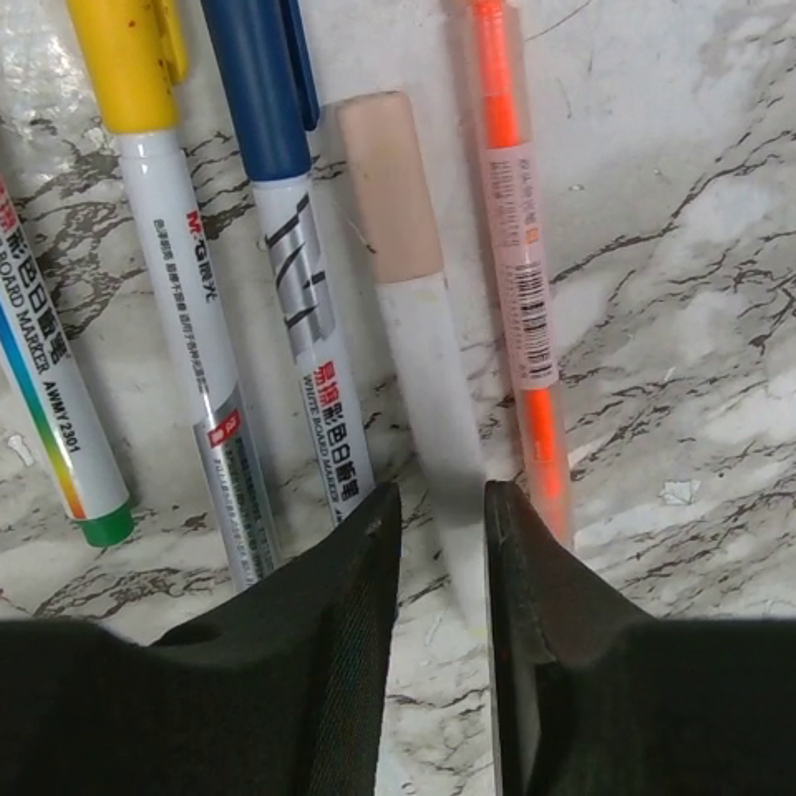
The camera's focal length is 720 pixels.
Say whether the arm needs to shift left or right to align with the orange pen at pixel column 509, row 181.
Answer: Right.
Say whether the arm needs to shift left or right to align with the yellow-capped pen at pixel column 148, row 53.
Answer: Left.
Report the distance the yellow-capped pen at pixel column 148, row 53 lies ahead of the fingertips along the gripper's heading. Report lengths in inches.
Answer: 1.0 in.
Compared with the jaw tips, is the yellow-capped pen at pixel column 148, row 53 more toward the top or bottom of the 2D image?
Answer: Top.
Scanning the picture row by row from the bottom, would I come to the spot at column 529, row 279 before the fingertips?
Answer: No.
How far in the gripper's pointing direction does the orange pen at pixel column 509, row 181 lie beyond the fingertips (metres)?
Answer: 0.032 m.
